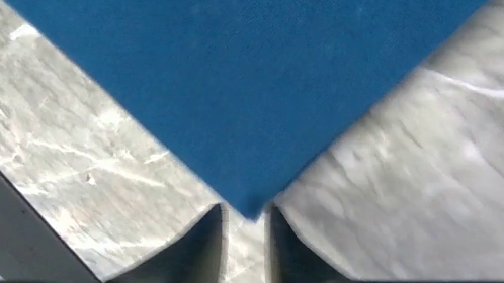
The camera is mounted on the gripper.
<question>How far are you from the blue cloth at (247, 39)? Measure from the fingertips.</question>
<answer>0.063 m</answer>
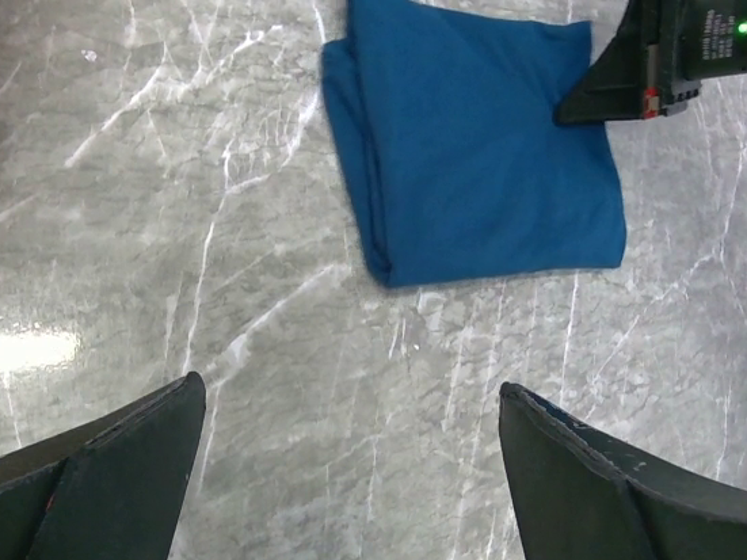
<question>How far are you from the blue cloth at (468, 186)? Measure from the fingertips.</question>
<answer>0.279 m</answer>
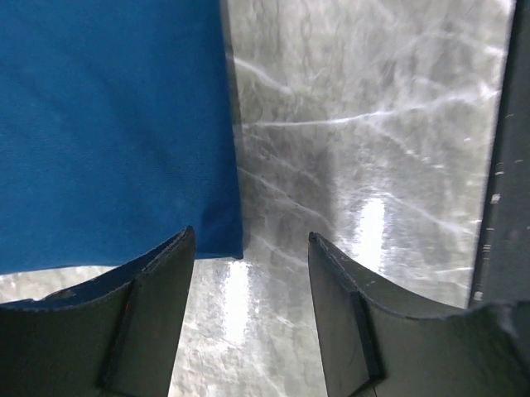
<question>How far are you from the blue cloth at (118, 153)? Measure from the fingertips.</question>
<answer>0.095 m</answer>
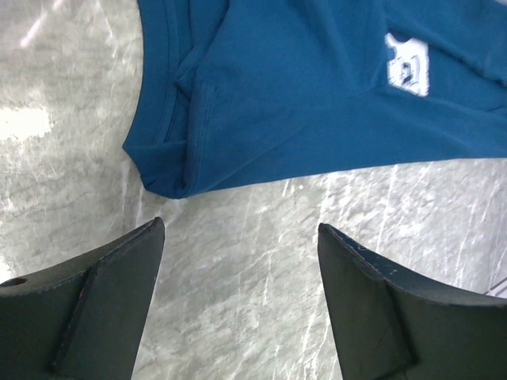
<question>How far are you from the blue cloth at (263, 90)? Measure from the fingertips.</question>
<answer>0.136 m</answer>
